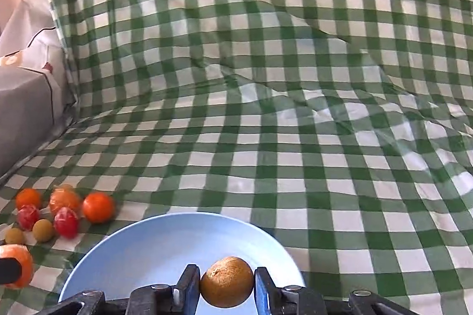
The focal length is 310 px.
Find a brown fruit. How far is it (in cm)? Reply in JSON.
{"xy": [227, 284], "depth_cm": 12.3}
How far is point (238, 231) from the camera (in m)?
0.29
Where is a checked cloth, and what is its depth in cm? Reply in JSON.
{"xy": [354, 88], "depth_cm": 50.9}
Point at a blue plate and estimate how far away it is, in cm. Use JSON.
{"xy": [152, 251], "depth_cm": 29.2}
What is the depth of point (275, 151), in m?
0.43
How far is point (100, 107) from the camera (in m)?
0.62
